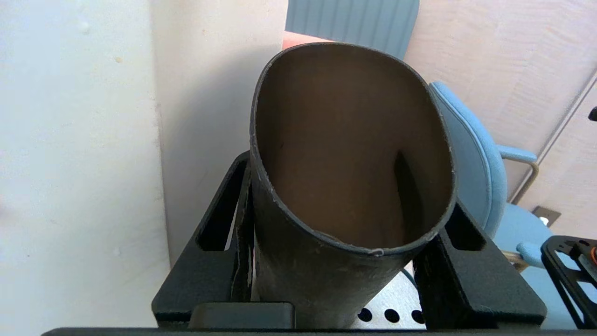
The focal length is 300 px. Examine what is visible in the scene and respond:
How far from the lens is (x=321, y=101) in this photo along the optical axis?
0.430ft

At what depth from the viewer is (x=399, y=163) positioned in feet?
0.415

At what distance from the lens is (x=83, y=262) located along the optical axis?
0.360 ft

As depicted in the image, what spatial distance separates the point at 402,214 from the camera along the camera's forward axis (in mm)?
122

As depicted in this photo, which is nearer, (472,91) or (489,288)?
(489,288)

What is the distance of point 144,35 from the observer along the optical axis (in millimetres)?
88

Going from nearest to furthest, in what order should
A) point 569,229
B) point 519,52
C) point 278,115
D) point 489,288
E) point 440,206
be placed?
point 489,288 → point 440,206 → point 278,115 → point 519,52 → point 569,229

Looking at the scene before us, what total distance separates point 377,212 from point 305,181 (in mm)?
39

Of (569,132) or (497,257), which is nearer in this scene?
(497,257)

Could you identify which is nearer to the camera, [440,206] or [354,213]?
[440,206]

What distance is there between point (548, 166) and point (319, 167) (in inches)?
53.89

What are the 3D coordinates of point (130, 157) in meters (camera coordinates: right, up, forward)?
(-0.057, 0.004, 0.101)

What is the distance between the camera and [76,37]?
7.7cm

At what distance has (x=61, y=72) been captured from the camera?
0.079 meters

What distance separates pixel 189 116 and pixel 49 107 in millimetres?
42

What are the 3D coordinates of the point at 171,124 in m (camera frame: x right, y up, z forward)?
(-0.046, 0.017, 0.108)

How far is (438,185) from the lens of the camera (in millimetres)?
101

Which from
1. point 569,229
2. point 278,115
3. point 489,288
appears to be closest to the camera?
point 489,288

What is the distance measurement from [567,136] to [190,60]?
1404 mm

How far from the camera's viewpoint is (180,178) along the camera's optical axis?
12.1cm

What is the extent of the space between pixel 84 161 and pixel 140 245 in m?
0.042

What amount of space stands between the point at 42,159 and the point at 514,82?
1.297 metres

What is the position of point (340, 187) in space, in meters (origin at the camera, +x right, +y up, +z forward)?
(0.020, -0.008, 0.156)
